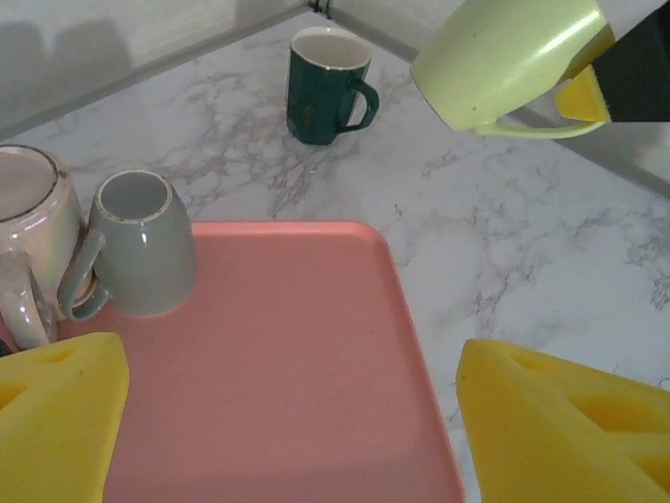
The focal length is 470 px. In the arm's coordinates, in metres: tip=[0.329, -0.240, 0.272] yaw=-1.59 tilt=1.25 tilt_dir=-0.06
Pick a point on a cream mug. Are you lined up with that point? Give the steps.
Cream mug: at (4, 211)
Spot straight below the gripper: below the image
Error right in the image ≈ -0.165 m
Error up in the image ≈ 0.146 m
Image right, in the arm's axes = (cos(yaw), sin(yaw)) = (cos(-1.59), sin(-1.59)) = (-0.019, -1.000)
Image up, in the arm's axes = (-sin(yaw), cos(yaw)) = (1.000, -0.019)
Move = error right × image right + error up × image up = -0.165 × (-0.019, -1.000) + 0.146 × (1.000, -0.019) = (0.149, 0.162) m
Target = tip + move = (0.329, -0.240) + (0.149, 0.162) = (0.478, -0.078) m
Distance to move = √(0.149² + 0.162²) = 0.220 m
Lined up (within 0.02 m)? 0.220 ≥ 0.02, so no
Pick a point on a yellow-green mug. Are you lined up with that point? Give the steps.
Yellow-green mug: at (531, 27)
Spot straight below the gripper: below the image
Error right in the image ≈ 0.135 m
Error up in the image ≈ 0.216 m
Image right, in the arm's axes = (cos(yaw), sin(yaw)) = (cos(-1.59), sin(-1.59)) = (-0.019, -1.000)
Image up, in the arm's axes = (-sin(yaw), cos(yaw)) = (1.000, -0.019)
Move = error right × image right + error up × image up = 0.135 × (-0.019, -1.000) + 0.216 × (1.000, -0.019) = (0.213, -0.139) m
Target = tip + move = (0.329, -0.240) + (0.213, -0.139) = (0.542, -0.379) m
Distance to move = √(0.213² + (-0.139)²) = 0.254 m
Lined up (within 0.02 m)? 0.254 ≥ 0.02, so no
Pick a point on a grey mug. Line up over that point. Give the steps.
Grey mug: at (139, 247)
Spot straight below the gripper: below the image
Error right in the image ≈ -0.088 m
Error up in the image ≈ 0.153 m
Image right, in the arm's axes = (cos(yaw), sin(yaw)) = (cos(-1.59), sin(-1.59)) = (-0.019, -1.000)
Image up, in the arm's axes = (-sin(yaw), cos(yaw)) = (1.000, -0.019)
Move = error right × image right + error up × image up = -0.088 × (-0.019, -1.000) + 0.153 × (1.000, -0.019) = (0.155, 0.085) m
Target = tip + move = (0.329, -0.240) + (0.155, 0.085) = (0.484, -0.155) m
Distance to move = √(0.155² + 0.085²) = 0.177 m
Already lined up (within 0.02 m)? 0.177 ≥ 0.02, so no
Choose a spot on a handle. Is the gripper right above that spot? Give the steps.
Handle: at (359, 87)
Spot straight below the gripper: below the image
Error right in the image ≈ 0.080 m
Error up in the image ≈ 0.363 m
Image right, in the arm's axes = (cos(yaw), sin(yaw)) = (cos(-1.59), sin(-1.59)) = (-0.019, -1.000)
Image up, in the arm's axes = (-sin(yaw), cos(yaw)) = (1.000, -0.019)
Move = error right × image right + error up × image up = 0.080 × (-0.019, -1.000) + 0.363 × (1.000, -0.019) = (0.361, -0.087) m
Target = tip + move = (0.329, -0.240) + (0.361, -0.087) = (0.690, -0.327) m
Distance to move = √(0.361² + (-0.087)²) = 0.371 m
Lined up (within 0.02 m)? 0.371 ≥ 0.02, so no
